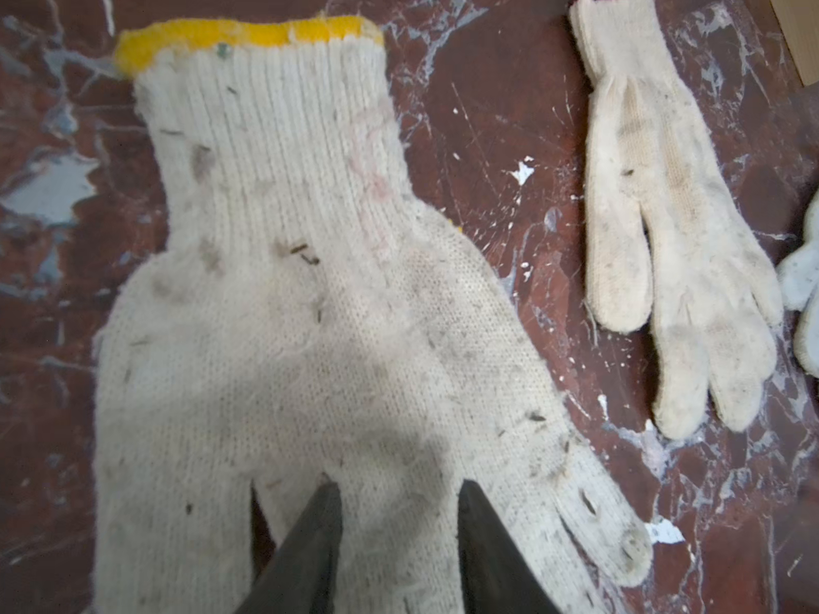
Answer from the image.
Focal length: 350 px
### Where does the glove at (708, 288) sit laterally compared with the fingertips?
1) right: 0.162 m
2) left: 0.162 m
1

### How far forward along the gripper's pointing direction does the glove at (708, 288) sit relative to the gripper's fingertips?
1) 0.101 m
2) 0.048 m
1

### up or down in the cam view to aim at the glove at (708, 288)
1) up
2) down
1

